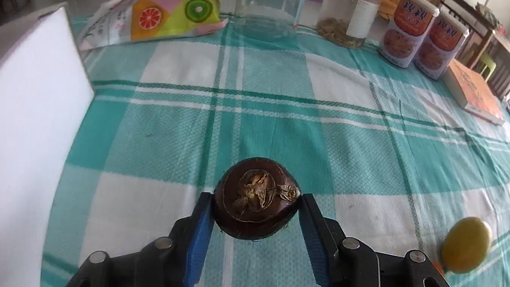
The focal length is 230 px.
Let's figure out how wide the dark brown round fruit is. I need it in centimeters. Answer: 4.3
